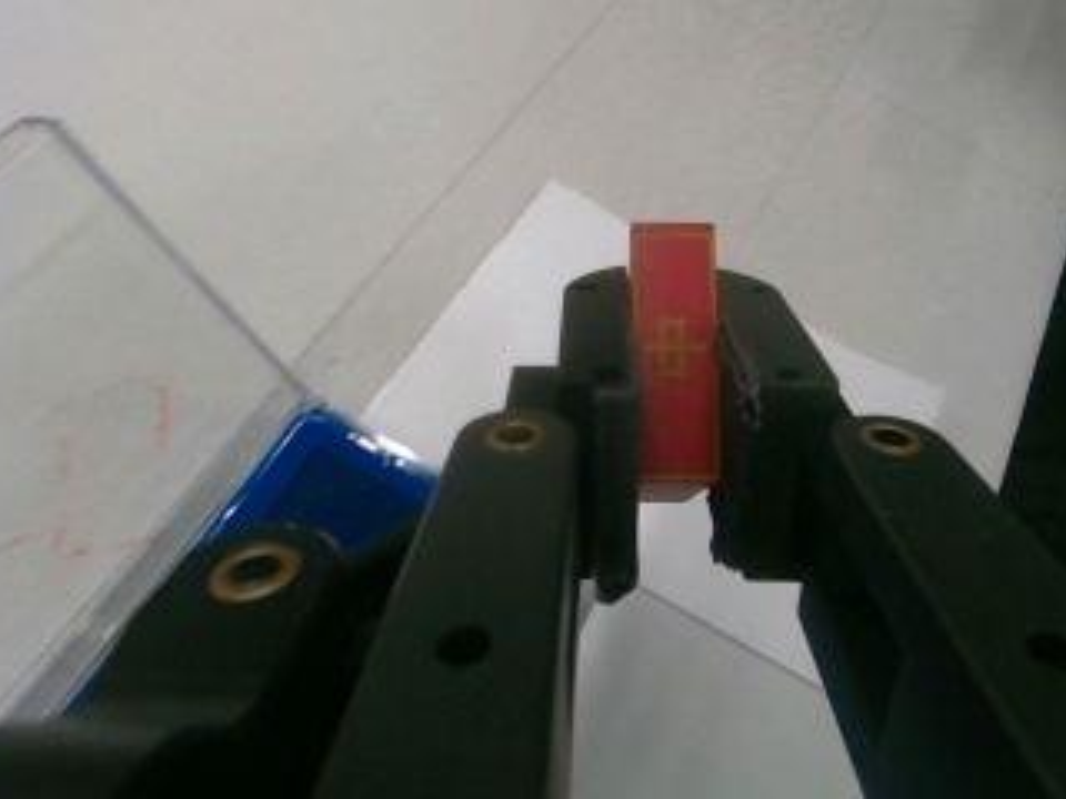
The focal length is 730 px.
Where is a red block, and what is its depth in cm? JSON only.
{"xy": [674, 244], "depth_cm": 10.6}
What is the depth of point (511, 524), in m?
0.066
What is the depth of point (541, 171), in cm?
24.3
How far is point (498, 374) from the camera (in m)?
0.210
